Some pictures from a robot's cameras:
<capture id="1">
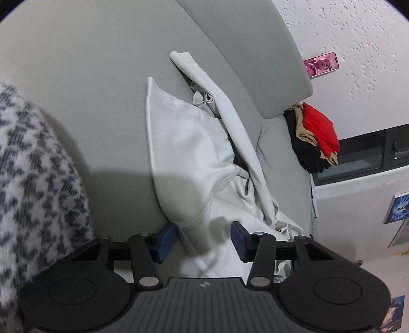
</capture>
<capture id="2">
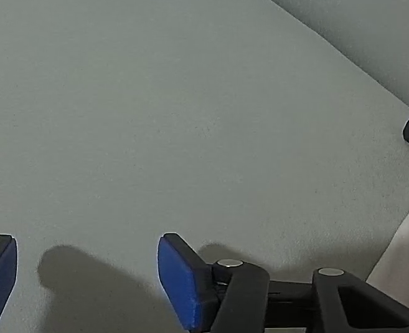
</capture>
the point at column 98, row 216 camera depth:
0.223 metres
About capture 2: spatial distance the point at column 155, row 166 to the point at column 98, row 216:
0.043 metres
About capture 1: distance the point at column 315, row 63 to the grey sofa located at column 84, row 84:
0.766 metres
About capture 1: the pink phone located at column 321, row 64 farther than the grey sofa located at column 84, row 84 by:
0.398 metres
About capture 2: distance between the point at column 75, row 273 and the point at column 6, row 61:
0.130 metres
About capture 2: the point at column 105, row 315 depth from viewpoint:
0.202 metres
